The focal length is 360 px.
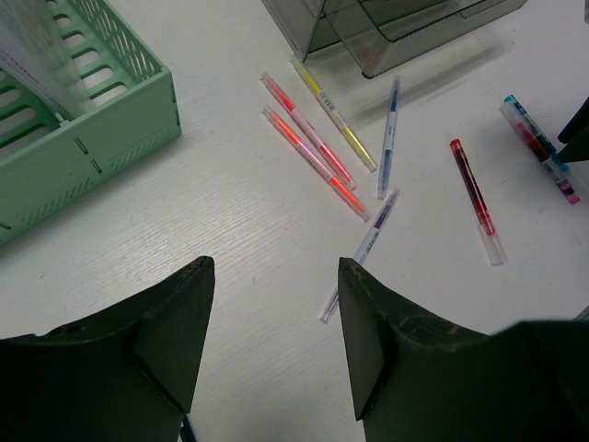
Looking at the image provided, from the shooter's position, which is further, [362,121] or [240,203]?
[362,121]

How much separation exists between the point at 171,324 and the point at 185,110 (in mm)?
303

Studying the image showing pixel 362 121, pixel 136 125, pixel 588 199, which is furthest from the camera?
pixel 588 199

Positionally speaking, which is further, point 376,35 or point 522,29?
point 522,29

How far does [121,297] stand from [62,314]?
0.151 feet

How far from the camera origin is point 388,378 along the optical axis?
0.073 meters

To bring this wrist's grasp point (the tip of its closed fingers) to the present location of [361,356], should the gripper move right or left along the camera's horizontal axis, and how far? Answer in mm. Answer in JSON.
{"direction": "right", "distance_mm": 26}

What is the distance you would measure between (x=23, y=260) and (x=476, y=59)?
0.536 metres

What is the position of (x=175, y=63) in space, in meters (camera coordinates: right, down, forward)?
(-0.115, -0.165, 0.369)

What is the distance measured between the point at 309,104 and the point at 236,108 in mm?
78

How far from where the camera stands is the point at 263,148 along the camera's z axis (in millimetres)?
361

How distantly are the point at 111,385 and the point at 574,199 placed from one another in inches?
20.00

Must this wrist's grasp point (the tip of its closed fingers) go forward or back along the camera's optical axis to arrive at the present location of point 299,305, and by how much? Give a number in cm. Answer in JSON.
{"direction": "forward", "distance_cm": 17.5}

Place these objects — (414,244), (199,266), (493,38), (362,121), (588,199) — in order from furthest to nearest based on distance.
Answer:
(493,38) → (588,199) → (362,121) → (414,244) → (199,266)

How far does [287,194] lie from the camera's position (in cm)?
35.2

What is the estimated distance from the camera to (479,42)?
1.508ft

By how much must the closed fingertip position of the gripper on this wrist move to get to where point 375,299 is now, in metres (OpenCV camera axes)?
(0.029, 0.003, -0.054)

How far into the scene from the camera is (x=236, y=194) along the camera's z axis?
342mm

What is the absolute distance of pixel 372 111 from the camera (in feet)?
1.306

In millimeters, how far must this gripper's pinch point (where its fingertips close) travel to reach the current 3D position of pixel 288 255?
186

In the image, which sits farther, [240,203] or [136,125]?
[240,203]

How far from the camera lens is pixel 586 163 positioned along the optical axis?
0.436m

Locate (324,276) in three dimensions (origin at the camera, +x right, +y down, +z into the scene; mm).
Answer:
(34, 48, 336)

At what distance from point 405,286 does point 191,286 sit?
0.278 meters

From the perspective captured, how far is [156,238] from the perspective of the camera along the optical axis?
12.49 inches

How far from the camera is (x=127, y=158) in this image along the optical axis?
318 mm

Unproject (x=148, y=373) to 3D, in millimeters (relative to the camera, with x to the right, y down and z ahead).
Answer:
(-32, 34, 82)
